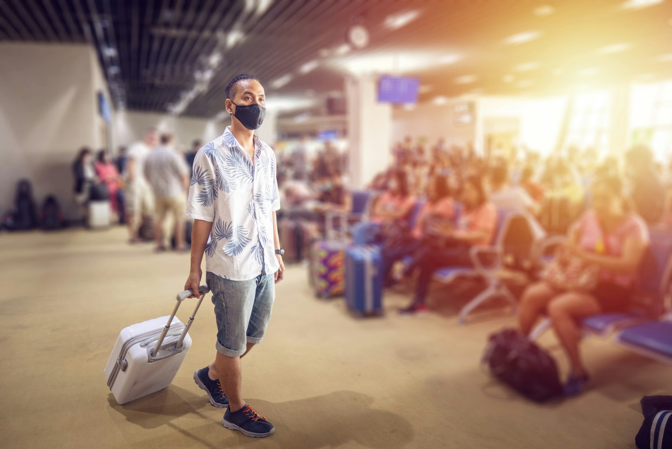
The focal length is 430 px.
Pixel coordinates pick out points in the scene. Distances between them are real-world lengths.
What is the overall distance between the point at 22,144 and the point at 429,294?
8.84 m

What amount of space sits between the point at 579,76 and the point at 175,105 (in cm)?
1886

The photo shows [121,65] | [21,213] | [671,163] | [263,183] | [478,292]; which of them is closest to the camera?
[263,183]

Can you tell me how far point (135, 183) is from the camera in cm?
756

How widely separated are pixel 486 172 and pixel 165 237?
5130 mm

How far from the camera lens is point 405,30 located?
8.70 meters

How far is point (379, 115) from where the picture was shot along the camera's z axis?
37.2 ft

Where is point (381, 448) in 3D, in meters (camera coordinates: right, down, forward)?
(0.19, 0.95, 1.83)

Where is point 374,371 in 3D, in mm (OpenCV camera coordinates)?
(205, 777, 2287)

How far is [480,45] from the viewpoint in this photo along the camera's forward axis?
984 cm

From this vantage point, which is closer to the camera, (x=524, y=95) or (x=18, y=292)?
(x=18, y=292)

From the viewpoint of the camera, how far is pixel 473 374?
298 cm

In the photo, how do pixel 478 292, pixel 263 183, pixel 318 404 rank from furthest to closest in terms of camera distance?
pixel 478 292, pixel 318 404, pixel 263 183

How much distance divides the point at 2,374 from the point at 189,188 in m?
1.14

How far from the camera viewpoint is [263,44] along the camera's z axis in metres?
10.1

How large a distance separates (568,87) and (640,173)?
43.7 ft

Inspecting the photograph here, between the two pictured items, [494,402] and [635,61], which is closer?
[494,402]

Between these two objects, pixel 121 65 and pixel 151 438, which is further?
pixel 121 65

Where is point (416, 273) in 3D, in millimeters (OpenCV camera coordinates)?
(1059, 641, 5660)

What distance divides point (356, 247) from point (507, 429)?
8.36 feet

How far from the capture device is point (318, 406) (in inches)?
78.7

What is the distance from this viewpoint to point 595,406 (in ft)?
8.63

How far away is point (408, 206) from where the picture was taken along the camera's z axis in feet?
17.2
